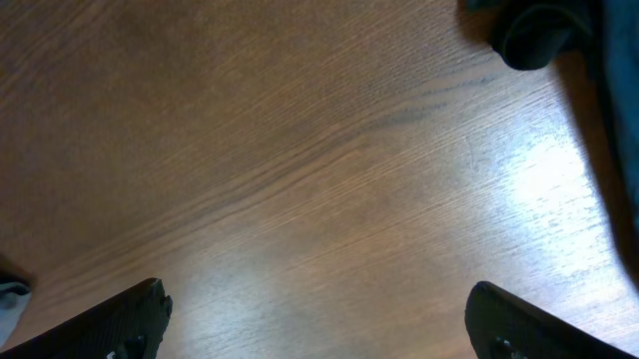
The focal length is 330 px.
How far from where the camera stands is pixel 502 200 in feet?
0.85

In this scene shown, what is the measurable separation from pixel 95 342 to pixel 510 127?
26.1 cm

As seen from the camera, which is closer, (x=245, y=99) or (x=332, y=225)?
(x=245, y=99)

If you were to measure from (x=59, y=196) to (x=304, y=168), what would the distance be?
22.5 centimetres

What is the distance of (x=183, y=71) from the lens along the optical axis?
23.5 centimetres

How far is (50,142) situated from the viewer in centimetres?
26.7

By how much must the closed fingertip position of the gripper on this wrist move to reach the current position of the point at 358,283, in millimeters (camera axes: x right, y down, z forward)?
(40, 64, 208)

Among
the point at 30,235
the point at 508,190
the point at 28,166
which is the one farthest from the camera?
the point at 30,235

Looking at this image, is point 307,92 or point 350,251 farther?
point 350,251

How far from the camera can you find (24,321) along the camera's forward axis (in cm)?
36.0

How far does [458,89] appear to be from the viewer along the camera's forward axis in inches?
8.90

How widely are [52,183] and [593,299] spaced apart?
49.6 cm

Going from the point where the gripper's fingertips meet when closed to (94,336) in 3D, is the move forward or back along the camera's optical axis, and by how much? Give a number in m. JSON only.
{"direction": "back", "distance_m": 0.030}

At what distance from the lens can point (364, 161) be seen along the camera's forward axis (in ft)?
0.83

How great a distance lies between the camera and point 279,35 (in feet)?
0.72

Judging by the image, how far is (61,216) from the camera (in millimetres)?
297

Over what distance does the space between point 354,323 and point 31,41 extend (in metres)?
0.36

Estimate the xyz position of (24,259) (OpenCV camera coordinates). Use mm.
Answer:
(-293, 82, 322)

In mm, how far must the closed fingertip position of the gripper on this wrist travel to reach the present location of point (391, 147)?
173

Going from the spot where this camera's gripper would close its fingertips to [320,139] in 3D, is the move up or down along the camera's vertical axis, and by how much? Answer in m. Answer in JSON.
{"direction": "up", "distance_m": 0.065}

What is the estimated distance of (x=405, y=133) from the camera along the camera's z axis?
0.793 feet

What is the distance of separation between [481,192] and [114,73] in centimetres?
29.7

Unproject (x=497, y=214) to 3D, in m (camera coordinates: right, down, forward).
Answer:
(0.148, 0.030, 0.264)

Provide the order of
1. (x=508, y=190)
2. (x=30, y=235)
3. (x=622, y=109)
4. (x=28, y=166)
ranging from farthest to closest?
(x=30, y=235) > (x=28, y=166) > (x=508, y=190) > (x=622, y=109)

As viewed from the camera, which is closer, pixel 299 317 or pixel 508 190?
pixel 508 190

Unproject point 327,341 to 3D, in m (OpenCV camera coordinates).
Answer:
(0.012, 0.171, 0.338)

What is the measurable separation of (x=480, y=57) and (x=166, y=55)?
0.22 metres
